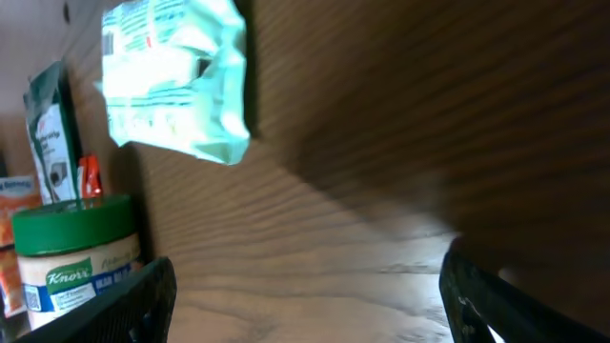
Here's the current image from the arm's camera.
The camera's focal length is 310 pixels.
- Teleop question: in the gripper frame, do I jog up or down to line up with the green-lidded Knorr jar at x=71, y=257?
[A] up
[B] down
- B
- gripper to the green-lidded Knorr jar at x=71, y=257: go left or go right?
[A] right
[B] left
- B
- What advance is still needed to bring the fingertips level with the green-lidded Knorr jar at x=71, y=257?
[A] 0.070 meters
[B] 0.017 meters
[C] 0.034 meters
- A
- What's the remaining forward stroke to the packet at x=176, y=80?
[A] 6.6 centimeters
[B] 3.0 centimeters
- A
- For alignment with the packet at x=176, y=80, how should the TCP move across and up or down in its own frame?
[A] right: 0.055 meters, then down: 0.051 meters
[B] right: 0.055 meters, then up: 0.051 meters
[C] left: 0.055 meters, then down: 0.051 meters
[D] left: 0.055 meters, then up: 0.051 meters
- D
